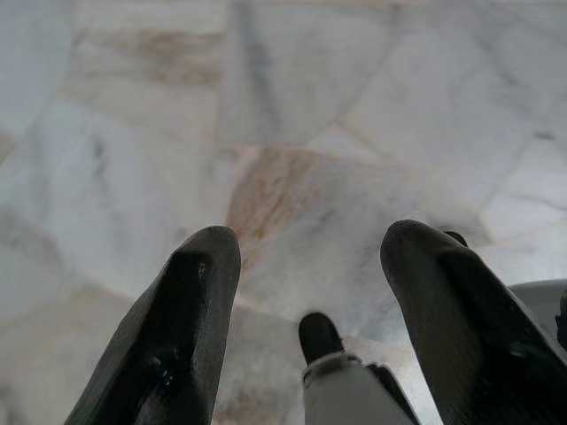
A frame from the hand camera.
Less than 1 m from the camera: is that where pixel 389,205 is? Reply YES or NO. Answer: YES
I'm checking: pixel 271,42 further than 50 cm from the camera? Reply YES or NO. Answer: YES
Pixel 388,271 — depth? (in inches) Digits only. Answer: 4.0
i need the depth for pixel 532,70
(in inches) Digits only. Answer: 30.8
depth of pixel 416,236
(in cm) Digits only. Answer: 8.7
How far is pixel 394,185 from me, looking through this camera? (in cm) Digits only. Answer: 68.9
